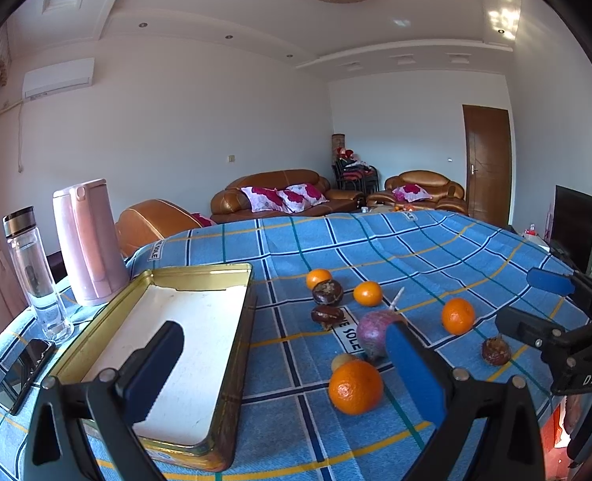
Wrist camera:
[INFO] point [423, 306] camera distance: 30 centimetres
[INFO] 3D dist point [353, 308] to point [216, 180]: 279 centimetres
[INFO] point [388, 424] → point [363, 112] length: 484 centimetres
